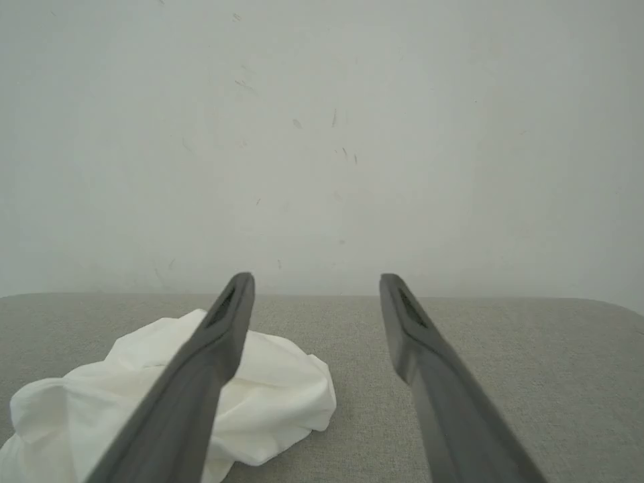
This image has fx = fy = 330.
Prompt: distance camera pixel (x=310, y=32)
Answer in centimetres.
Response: approx. 50.3 cm

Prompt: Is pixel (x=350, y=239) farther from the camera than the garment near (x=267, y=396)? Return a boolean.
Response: true

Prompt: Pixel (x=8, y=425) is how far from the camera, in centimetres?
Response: approx. 27.9 cm

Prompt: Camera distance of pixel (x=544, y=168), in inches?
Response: approx. 21.8 in

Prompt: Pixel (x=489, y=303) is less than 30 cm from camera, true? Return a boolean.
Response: false

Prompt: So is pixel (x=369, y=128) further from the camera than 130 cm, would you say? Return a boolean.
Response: false

